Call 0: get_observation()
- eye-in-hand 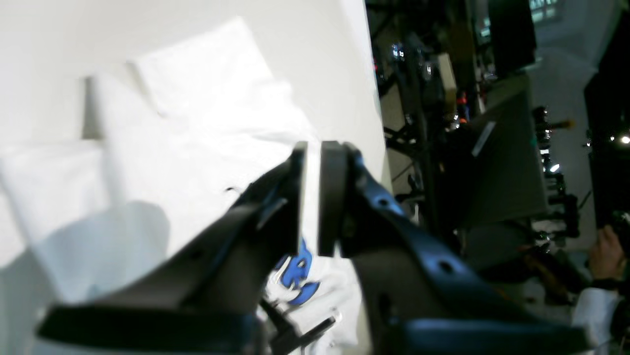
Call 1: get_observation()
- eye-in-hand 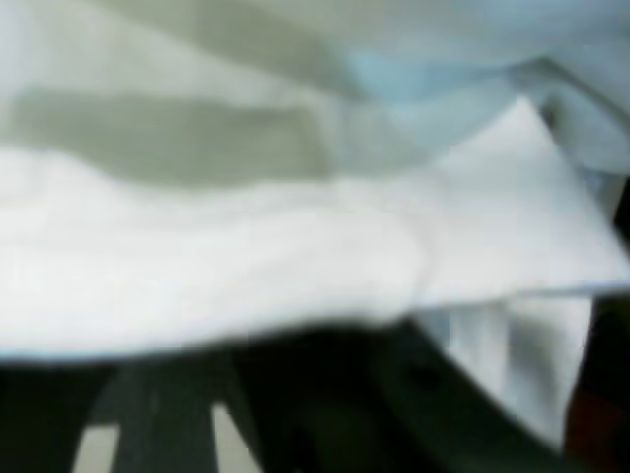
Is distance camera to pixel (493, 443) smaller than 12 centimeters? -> yep
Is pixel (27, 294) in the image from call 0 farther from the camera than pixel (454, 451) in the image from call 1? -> yep
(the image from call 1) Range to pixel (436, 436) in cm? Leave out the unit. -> 6.2
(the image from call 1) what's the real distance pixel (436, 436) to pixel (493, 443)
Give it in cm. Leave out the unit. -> 0.6
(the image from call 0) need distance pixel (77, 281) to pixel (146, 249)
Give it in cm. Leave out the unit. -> 5.1
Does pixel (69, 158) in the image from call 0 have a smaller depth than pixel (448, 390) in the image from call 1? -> nope
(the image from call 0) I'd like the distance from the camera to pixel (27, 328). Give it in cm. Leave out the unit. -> 17.9
